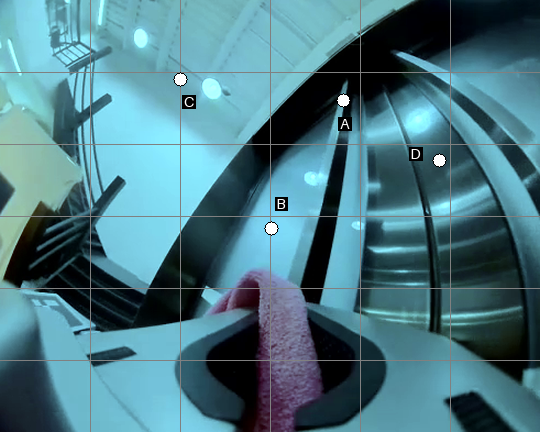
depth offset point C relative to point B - 153 inches
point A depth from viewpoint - 18 inches
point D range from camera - 7 inches
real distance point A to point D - 16 inches
